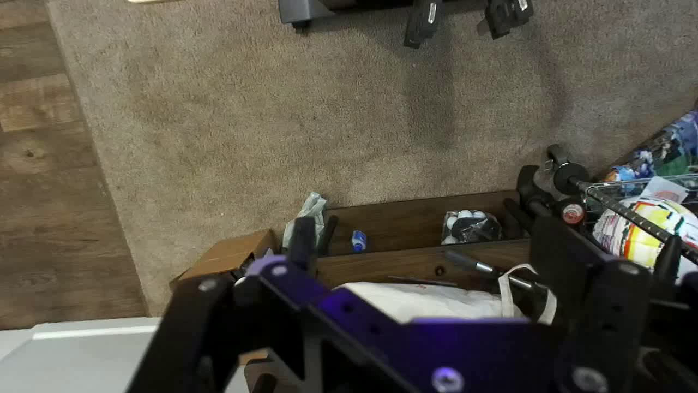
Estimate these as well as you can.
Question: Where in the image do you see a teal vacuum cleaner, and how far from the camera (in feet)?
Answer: Not in the image

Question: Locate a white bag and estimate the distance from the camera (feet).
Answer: [425, 302], 2.7 feet

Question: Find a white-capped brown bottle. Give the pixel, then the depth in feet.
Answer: Not in the image

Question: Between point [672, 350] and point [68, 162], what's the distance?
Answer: Approx. 5.6 feet

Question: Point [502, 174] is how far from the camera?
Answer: Approx. 4.1 feet

